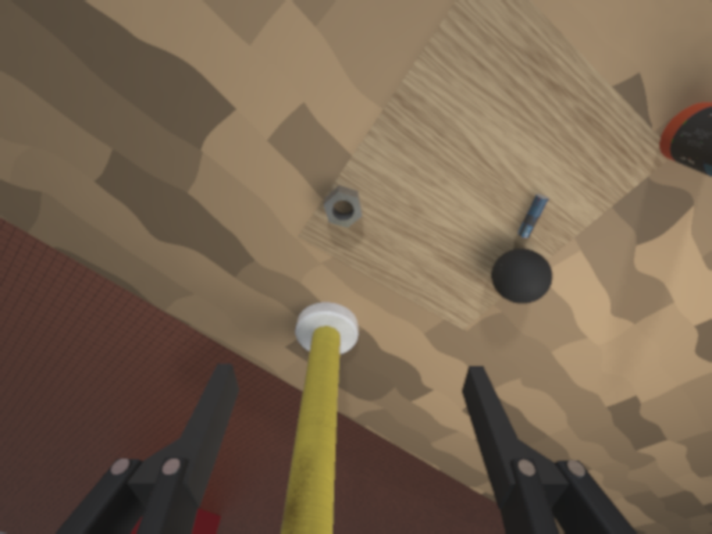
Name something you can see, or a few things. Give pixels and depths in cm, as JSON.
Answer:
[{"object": "ball", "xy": [522, 276], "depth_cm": 38.1}, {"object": "nut", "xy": [340, 216], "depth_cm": 39.4}, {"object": "battery", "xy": [533, 216], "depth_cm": 38.8}]

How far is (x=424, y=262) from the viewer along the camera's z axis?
1.450 feet

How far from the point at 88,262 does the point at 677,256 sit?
2.494 ft

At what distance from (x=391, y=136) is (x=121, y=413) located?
2159 mm

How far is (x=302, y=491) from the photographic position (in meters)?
0.286

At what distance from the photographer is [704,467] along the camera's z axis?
0.736 meters

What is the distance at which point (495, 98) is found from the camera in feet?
1.090

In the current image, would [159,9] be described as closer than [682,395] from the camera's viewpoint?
Yes

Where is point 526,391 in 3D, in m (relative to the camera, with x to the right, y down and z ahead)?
(0.296, 0.216, 0.594)

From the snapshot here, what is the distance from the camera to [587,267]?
445 millimetres

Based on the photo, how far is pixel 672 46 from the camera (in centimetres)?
30.8

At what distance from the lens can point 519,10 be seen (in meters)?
0.293

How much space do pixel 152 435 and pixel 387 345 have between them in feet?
6.695

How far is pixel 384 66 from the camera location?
0.319 m

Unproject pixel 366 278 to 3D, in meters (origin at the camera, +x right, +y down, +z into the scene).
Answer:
(0.014, 0.016, 0.460)

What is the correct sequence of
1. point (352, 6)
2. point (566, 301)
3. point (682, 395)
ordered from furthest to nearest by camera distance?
point (682, 395) > point (566, 301) > point (352, 6)

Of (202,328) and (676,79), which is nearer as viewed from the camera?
(676,79)

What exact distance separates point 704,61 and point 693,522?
1.182 metres
